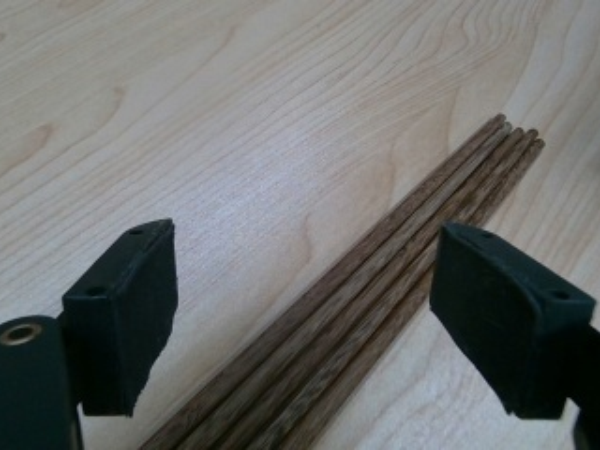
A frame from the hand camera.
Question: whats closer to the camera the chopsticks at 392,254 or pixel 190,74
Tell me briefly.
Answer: Should be the chopsticks at 392,254.

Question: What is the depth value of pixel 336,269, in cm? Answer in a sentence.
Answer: It's about 14.4 cm away.

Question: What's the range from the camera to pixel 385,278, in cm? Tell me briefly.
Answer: Roughly 14.4 cm from the viewpoint.

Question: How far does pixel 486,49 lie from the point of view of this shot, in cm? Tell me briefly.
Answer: Around 22.1 cm.

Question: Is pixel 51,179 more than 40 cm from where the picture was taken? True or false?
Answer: false

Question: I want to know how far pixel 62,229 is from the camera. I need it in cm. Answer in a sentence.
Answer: Its depth is about 13.5 cm.

